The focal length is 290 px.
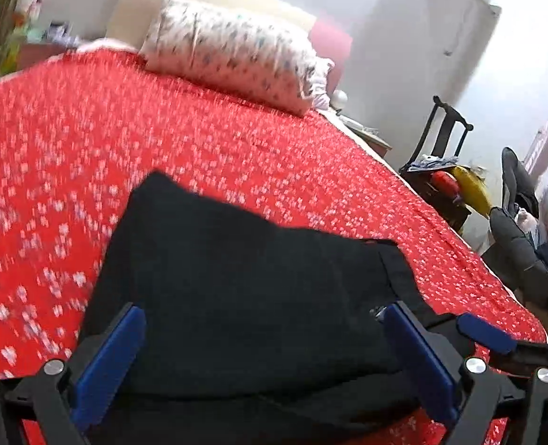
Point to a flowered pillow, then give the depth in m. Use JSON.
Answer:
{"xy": [234, 53], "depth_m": 0.924}

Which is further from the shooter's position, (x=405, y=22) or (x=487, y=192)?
(x=405, y=22)

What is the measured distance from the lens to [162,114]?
1.902ft

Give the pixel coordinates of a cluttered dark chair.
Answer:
(446, 152)

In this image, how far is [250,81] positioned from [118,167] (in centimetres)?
81.1

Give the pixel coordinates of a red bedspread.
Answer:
(6, 200)

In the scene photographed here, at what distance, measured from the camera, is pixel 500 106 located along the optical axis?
166.3 centimetres

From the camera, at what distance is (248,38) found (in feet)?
3.052

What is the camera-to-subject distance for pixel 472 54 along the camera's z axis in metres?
1.811

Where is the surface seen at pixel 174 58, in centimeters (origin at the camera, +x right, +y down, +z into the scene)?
(-35.2, -59.3, 88.5)

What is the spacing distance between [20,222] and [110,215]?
0.096 meters

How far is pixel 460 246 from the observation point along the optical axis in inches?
25.75

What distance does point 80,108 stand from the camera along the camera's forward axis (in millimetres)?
436

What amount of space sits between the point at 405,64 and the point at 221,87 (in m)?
1.608

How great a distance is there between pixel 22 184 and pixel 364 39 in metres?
2.083

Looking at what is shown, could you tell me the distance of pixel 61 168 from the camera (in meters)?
0.280

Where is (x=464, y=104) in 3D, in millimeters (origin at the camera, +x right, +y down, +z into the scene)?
(1650, -1018, 1962)

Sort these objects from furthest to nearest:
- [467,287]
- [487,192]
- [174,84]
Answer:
[487,192] → [174,84] → [467,287]

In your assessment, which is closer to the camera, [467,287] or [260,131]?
[467,287]

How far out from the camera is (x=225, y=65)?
94.0cm
